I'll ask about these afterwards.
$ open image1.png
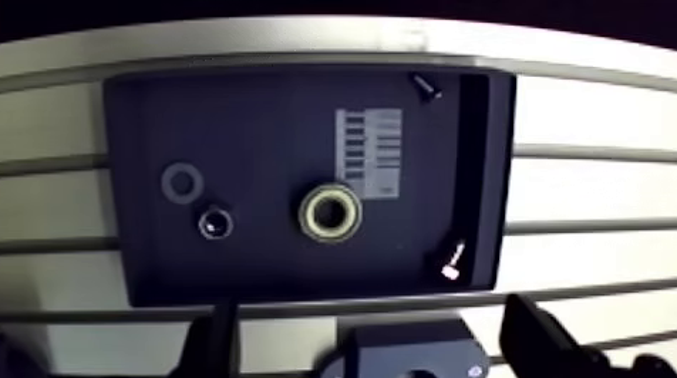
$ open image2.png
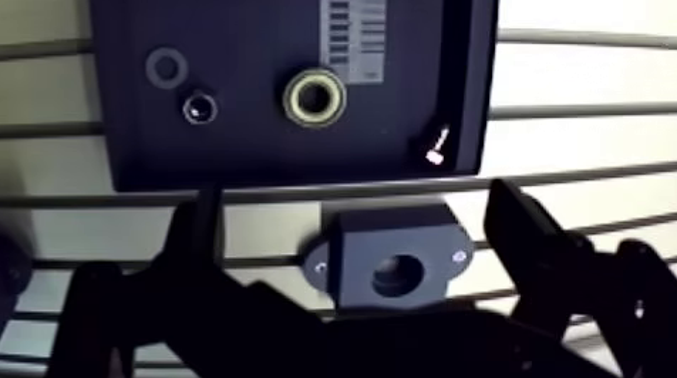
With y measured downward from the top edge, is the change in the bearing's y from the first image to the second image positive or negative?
negative
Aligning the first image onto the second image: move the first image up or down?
up
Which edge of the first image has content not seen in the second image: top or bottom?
top
